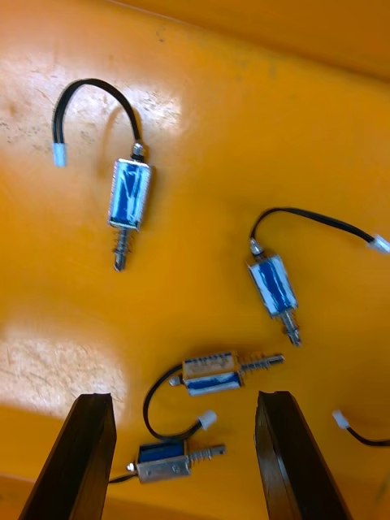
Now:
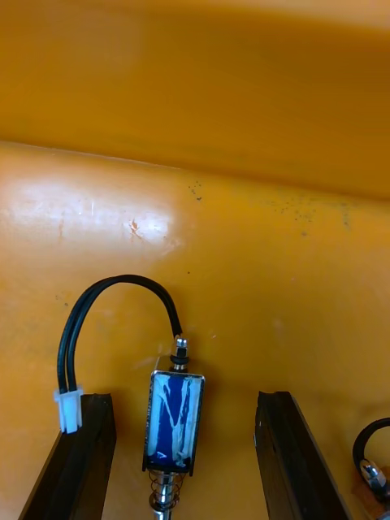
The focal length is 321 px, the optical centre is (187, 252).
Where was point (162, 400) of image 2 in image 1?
[122, 179]
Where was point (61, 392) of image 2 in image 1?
[54, 142]
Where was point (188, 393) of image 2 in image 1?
[139, 177]
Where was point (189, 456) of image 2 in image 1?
[138, 219]
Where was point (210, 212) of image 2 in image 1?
[168, 53]
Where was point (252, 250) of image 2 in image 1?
[197, 87]
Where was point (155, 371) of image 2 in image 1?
[118, 160]
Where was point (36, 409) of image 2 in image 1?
[39, 189]
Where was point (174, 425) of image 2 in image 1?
[128, 196]
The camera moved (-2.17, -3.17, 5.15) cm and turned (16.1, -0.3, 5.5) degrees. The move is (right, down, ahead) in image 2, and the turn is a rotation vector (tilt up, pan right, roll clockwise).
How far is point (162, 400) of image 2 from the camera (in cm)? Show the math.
Match in image 1: (122, 179)
Lens distortion: small
With the camera's turn undone = (122, 179) rotated by (-16.1, 0.3, -5.5) degrees = (123, 277)
Disparity in y = 277 - 400 = -123 px
Pixels from centre = 277 - 252 = 25 px
Depth = (focal length * move down - pixels from centre * move ahead) / disparity = (321 * (-3.17) - 25 * 5.15) / (-123) = (-1017.57 - 128.75) / (-123) = -1146.32 / (-123) = 9.3 cm
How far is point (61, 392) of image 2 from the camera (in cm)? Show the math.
Match in image 1: (54, 142)
Lens distortion: small
With the camera's turn undone = (54, 142) rotated by (-16.1, 0.3, -5.5) degrees = (57, 248)
Disparity in y = 248 - 392 = -144 px
Pixels from centre = 248 - 252 = -4 px
Depth = (focal length * move down - pixels from centre * move ahead) / disparity = (321 * (-3.17) - (-4) * 5.15) / (-144) = (-1017.57 - (-20.6)) / (-144) = -996.97 / (-144) = 6.9 cm
